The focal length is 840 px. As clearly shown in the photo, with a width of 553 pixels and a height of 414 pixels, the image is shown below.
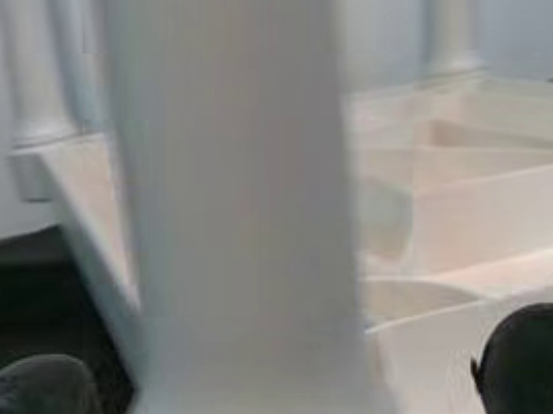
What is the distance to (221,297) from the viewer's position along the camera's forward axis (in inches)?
5.01

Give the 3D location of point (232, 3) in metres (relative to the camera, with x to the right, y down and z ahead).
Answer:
(-0.006, -0.027, 0.115)

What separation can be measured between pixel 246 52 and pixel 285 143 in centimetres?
1.4

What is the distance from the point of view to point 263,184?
0.122 meters

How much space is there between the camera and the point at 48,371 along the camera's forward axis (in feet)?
0.304

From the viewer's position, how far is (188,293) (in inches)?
5.09

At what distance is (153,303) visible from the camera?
135mm

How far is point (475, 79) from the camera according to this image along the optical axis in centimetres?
66.5

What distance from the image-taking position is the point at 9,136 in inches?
28.13

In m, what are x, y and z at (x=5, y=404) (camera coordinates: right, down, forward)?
(-0.026, 0.019, 0.079)

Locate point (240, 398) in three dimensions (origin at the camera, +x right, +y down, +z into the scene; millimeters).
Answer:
(-6, 30, 130)

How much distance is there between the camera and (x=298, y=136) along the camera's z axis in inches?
4.82

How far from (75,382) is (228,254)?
0.119 ft

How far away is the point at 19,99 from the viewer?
63.2 centimetres
